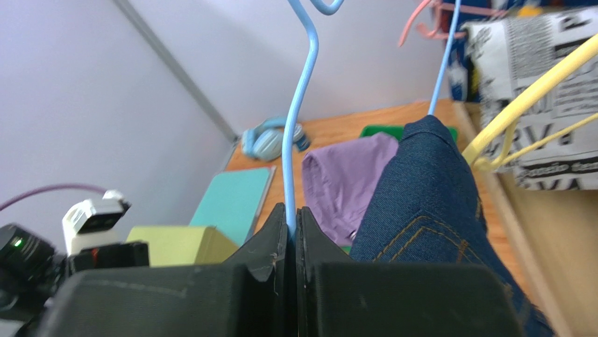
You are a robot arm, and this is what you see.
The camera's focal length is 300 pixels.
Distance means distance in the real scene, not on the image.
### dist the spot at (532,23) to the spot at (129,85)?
98.6 centimeters

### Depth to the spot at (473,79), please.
59.9 centimeters

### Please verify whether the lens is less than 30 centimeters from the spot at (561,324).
No

